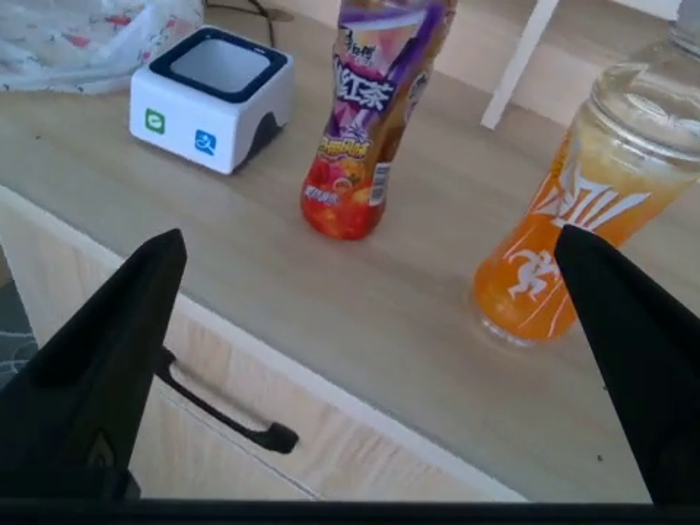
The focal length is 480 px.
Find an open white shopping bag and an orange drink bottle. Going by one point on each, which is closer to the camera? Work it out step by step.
Open white shopping bag: at (5, 44), depth ≈ 46.4 cm
Orange drink bottle: at (605, 183), depth ≈ 23.6 cm
Comparison: 23.6 < 46.4
Closer: orange drink bottle
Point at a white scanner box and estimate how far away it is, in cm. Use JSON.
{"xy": [210, 98], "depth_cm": 36.3}
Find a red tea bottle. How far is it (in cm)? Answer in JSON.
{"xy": [363, 117], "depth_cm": 29.4}
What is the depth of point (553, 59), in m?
0.566
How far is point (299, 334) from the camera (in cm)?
29.9
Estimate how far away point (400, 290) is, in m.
0.342
